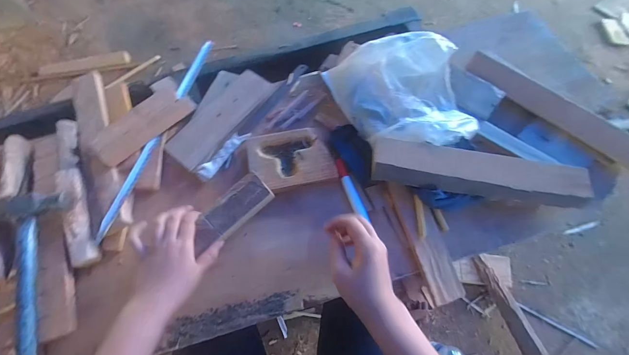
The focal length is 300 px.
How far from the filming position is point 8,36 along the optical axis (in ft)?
5.247

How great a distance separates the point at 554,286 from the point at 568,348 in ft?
0.656

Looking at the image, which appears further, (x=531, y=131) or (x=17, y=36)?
(x=17, y=36)

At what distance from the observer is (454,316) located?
1073 mm

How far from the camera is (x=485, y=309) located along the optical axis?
1.059 meters

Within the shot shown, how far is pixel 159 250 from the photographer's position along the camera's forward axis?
40.2cm

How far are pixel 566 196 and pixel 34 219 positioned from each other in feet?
2.605

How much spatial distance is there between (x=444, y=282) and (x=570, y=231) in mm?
1119

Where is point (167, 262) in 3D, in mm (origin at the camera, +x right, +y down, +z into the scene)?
(-197, 114, 397)

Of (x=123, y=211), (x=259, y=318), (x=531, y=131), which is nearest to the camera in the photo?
(x=259, y=318)

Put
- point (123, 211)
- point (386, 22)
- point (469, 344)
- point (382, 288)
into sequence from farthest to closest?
point (469, 344) → point (386, 22) → point (123, 211) → point (382, 288)

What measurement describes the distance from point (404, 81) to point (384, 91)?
0.190ft

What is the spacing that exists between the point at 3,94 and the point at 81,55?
0.400m

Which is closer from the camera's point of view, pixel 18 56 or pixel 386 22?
pixel 386 22

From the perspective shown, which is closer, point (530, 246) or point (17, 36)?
point (530, 246)

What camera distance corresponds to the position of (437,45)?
0.528 meters

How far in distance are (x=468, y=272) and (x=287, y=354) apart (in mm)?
701

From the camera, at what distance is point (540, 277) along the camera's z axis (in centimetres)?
113.1

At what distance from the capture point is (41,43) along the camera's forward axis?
1643 millimetres

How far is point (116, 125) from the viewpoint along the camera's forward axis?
505 millimetres

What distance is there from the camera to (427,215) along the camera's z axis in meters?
0.480

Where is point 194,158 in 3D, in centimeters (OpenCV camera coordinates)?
(-21.0, -3.3, 52.0)

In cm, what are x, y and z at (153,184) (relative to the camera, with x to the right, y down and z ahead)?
(-27.5, 1.1, 50.4)
